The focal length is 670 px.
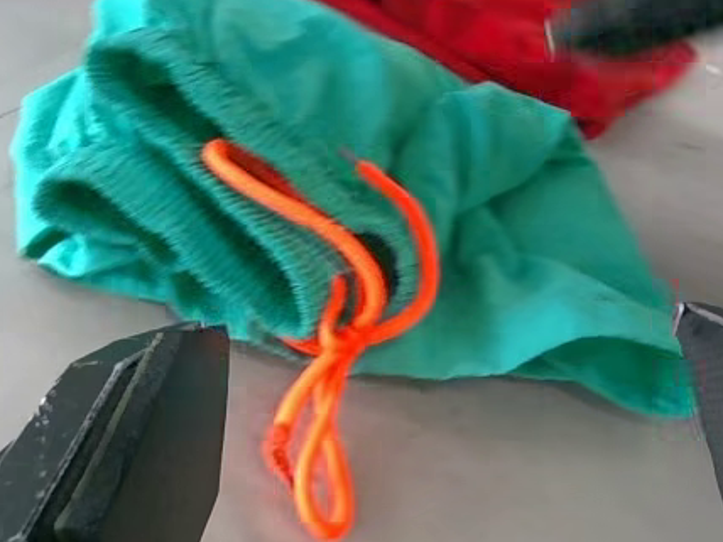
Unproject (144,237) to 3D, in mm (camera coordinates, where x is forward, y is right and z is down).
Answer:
(190, -61, -9)

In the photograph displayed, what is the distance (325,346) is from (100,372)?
0.111 metres

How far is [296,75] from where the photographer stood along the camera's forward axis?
0.730 ft

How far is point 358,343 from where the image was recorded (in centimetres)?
18.4

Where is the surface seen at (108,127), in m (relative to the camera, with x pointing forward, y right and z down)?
(0.186, -0.069, -0.039)

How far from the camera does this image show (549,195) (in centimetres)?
27.3

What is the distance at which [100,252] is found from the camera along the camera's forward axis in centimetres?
19.6

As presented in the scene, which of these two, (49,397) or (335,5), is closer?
(49,397)

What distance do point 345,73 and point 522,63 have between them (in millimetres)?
164

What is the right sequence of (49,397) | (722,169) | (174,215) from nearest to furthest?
1. (49,397)
2. (174,215)
3. (722,169)

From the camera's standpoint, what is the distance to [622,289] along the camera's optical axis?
0.796 ft

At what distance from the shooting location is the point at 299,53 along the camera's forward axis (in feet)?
0.746

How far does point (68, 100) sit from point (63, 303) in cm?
7.3

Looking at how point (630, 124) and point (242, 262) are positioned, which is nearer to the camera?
point (242, 262)

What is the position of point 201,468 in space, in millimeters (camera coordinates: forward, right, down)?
(86, -21, 26)

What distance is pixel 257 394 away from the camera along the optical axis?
0.640ft

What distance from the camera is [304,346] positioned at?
194 millimetres

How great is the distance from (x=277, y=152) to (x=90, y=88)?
52 mm

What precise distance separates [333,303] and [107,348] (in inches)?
4.12

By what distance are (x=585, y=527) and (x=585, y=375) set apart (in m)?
0.052

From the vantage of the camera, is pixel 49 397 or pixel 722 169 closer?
pixel 49 397

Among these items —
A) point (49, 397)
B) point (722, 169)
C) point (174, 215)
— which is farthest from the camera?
point (722, 169)

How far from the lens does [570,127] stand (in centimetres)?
28.2
